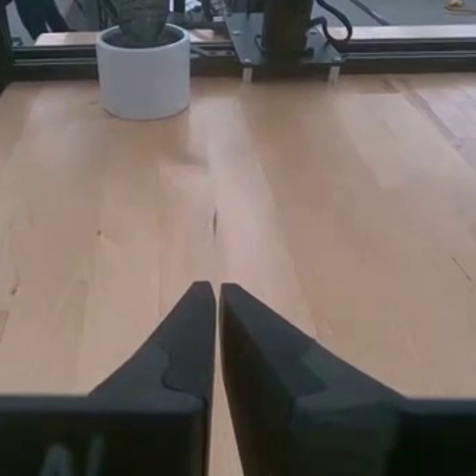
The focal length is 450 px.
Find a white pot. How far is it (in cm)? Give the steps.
Location: (144, 74)
Opposite edges: (99, 74), (188, 70)
Span in the image = sqrt((188 - 99)**2 + (74 - 70)**2) = 89 px
Real span ~ 9.4 cm
Distance = focal length * real span / span in the image = 450 * 9.4 / 89 = 47.5 cm
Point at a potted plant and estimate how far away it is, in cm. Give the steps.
Location: (141, 46)
Opposite edges: (96, 52), (189, 52)
Span in the image = 189 - 96 = 93 px
Real span ~ 9.6 cm
Distance = focal length * real span / span in the image = 450 * 9.6 / 93 = 46.5 cm
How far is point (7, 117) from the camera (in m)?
0.493
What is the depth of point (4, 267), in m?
0.315
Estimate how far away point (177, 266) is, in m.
0.313
